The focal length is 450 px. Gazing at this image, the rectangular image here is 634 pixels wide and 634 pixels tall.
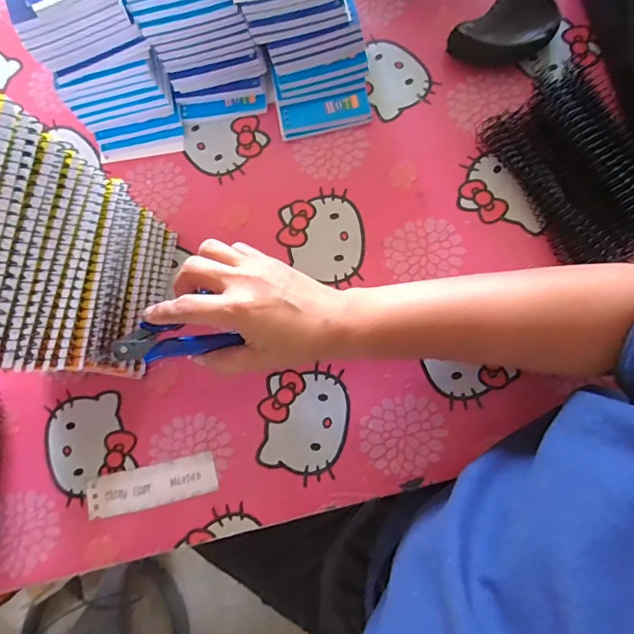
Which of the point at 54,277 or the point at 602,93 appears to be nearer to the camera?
the point at 54,277

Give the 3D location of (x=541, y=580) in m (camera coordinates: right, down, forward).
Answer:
(0.099, 0.115, 0.198)

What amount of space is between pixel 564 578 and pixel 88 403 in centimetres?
36.5

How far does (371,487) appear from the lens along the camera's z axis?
0.36 m

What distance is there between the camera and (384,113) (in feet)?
1.32

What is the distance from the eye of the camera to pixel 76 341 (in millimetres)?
306

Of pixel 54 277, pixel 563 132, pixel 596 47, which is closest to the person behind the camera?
pixel 54 277

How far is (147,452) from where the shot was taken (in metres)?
0.39

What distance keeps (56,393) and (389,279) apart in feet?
0.98

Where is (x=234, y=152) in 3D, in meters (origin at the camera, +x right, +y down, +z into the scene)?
(-0.076, -0.154, 0.415)

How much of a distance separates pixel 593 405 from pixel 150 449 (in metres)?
0.33

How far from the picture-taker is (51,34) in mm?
349

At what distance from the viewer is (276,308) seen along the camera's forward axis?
29.6 centimetres

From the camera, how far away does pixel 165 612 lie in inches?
45.41

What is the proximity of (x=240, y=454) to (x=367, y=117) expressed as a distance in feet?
1.02

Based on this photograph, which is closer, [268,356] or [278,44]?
[268,356]

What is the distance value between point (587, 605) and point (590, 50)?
0.44 m

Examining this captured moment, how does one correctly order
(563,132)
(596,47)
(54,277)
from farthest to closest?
(596,47)
(563,132)
(54,277)

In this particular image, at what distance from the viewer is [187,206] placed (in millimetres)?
414

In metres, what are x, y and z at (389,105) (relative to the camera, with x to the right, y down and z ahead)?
(0.069, -0.198, 0.404)

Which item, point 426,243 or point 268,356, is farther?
point 426,243

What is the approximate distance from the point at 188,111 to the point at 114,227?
161mm

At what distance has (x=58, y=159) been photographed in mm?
259
